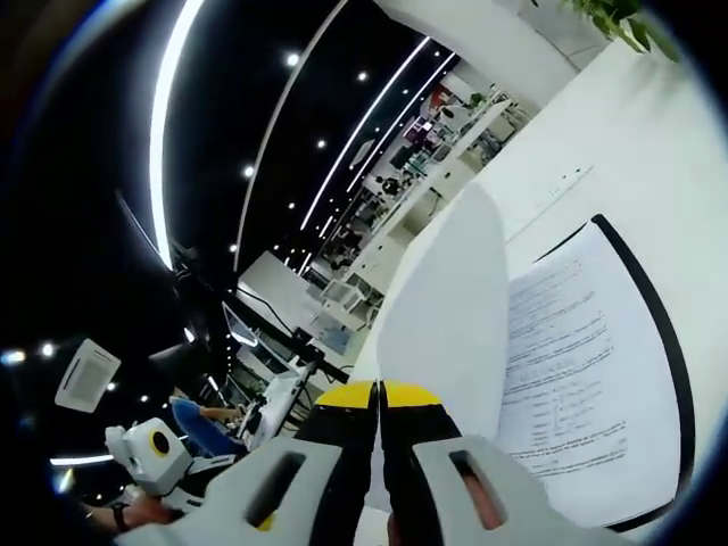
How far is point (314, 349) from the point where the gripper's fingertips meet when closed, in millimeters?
610

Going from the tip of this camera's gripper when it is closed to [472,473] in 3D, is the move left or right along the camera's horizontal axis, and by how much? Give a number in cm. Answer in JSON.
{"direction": "right", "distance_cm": 2.4}

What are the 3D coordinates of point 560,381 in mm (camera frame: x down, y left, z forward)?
(85, -155, 141)

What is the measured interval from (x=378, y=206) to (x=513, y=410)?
18.249 feet

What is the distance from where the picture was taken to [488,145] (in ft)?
11.823

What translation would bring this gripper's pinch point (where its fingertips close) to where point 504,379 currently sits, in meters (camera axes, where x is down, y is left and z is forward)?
(0.038, -0.126, 0.073)

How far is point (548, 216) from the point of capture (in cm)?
29.7

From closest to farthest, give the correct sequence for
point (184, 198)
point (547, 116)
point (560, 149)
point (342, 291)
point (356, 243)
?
1. point (560, 149)
2. point (547, 116)
3. point (184, 198)
4. point (342, 291)
5. point (356, 243)

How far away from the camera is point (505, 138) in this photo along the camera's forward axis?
356.2 centimetres

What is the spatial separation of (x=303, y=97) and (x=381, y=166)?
3221mm

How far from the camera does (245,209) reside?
321.9 centimetres

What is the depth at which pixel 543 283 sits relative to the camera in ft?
0.759

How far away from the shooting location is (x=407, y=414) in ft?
0.260

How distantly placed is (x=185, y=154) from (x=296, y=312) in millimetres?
3268

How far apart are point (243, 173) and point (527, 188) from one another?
3428 mm

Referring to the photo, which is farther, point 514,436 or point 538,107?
point 538,107

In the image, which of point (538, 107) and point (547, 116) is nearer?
point (547, 116)

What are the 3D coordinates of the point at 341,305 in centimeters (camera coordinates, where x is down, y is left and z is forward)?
(39.6, 46.2, 351.1)

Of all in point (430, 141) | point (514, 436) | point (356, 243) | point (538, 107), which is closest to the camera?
point (514, 436)

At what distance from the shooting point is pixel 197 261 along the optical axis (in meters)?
0.624

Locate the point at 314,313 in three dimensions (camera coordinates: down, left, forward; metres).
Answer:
(0.652, 1.097, 4.380)

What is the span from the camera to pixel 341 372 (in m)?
0.712

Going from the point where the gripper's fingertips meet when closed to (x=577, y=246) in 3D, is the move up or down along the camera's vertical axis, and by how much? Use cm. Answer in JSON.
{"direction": "up", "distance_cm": 9.9}

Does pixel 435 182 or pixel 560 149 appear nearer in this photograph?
pixel 560 149

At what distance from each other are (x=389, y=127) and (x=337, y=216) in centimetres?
284.8

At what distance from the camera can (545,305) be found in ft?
0.690

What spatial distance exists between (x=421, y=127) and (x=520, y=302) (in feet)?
16.906
